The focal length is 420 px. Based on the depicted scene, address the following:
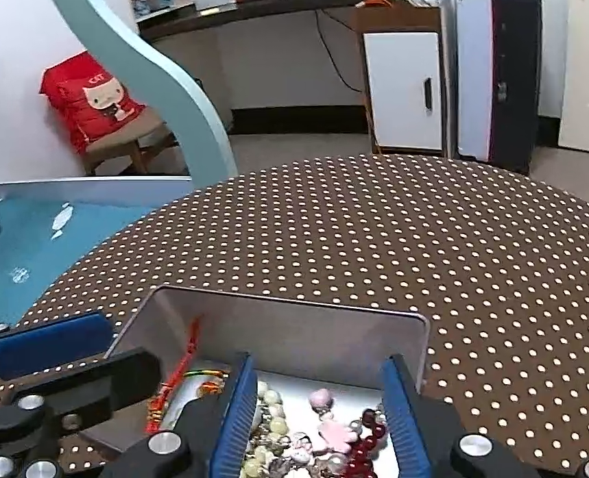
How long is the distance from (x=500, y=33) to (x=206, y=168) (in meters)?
1.176

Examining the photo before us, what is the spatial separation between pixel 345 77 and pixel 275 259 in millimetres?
2004

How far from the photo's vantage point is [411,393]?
9.4cm

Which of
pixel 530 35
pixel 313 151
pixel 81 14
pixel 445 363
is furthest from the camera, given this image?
pixel 313 151

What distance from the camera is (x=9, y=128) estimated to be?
139.8 centimetres

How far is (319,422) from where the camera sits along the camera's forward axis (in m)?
0.206

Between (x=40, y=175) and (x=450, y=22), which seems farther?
(x=40, y=175)

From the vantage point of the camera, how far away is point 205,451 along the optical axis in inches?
3.02

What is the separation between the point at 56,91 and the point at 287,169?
1.552 meters

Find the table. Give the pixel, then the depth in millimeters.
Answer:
[456,239], 306 millimeters

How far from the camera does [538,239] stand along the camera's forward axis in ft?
0.941

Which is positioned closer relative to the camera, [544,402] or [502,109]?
[544,402]

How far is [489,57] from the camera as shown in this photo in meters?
1.347

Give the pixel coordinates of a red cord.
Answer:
(182,369)

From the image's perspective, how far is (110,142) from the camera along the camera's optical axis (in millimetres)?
1602

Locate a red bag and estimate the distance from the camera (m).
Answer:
(92, 102), 1.604 m

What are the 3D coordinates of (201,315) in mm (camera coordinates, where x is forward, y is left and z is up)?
(220, 50, -40)

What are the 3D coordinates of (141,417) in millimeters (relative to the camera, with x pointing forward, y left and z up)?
(205, 84, -95)

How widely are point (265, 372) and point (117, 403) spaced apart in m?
0.126

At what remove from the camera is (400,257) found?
303 millimetres

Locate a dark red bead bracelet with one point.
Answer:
(360,472)
